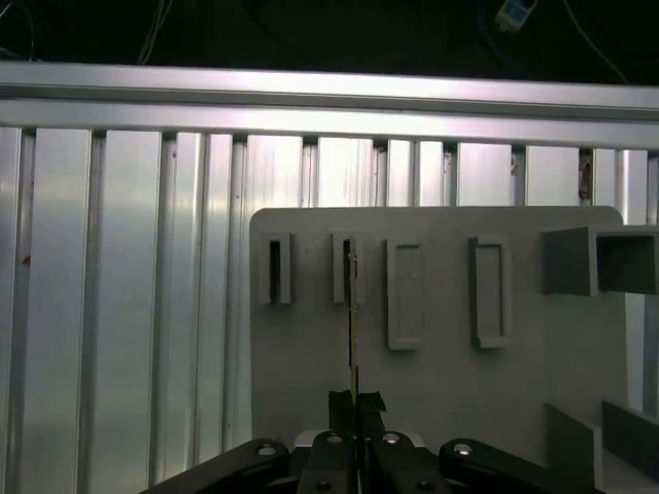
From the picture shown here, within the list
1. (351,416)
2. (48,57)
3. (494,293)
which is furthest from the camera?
(48,57)

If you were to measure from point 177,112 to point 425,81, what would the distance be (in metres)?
0.143

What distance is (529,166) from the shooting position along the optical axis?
23.3cm

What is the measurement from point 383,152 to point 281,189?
6.3cm

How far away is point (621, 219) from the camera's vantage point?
8.99 inches

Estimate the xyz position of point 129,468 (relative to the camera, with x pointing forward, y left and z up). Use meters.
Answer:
(0.227, 0.113, -0.122)

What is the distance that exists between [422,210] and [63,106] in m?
0.212

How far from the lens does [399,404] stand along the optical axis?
221mm

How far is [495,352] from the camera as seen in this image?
222 millimetres

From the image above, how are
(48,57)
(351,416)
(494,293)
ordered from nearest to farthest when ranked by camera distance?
(351,416) < (494,293) < (48,57)

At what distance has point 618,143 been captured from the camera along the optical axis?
9.23 inches

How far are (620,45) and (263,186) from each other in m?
1.299

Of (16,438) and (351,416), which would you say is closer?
(351,416)

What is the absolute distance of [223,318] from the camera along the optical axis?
0.752 ft

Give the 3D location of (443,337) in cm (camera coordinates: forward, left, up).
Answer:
(22.2, -6.2, -4.6)

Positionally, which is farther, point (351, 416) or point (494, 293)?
point (494, 293)

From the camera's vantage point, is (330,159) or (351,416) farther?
(330,159)

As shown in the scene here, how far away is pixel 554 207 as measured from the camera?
0.227 m

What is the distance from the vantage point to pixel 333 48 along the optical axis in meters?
1.065

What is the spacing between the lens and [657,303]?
0.764 feet

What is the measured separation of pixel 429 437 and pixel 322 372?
0.069 meters

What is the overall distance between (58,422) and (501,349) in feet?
0.824

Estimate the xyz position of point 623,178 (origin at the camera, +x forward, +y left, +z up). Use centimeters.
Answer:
(23.4, -17.1, 4.3)
